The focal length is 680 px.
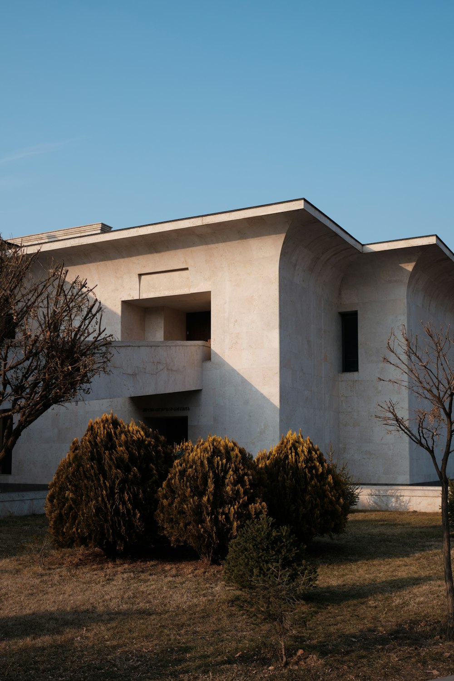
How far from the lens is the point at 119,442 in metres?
12.9

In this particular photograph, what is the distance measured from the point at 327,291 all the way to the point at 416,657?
67.8 ft

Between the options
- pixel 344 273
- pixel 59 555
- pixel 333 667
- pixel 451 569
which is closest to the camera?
pixel 333 667

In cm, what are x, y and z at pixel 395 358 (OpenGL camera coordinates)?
(644, -70, -2622)

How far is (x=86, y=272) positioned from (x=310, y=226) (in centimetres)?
916

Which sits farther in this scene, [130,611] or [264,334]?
[264,334]

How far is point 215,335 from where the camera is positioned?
79.6 feet

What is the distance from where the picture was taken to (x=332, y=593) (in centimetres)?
1017

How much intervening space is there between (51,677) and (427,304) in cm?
2531

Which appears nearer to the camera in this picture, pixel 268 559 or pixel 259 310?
pixel 268 559

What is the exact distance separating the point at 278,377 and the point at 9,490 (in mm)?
9858

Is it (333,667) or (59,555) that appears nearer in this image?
(333,667)

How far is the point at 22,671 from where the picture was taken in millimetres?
6641

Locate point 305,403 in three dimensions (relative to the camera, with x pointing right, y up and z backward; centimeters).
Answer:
(282, -225, -2450)

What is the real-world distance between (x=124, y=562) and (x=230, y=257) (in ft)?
44.8

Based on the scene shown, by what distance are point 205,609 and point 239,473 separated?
323 cm

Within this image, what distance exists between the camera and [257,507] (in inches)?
468

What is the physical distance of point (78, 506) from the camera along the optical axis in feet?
40.9

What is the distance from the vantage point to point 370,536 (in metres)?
15.8

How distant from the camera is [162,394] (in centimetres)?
2541

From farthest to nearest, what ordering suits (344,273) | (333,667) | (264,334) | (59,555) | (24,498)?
1. (344,273)
2. (264,334)
3. (24,498)
4. (59,555)
5. (333,667)

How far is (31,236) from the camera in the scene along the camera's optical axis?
32.2m

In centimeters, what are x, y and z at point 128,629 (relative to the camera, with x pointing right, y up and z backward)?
(-117, -344, -813)
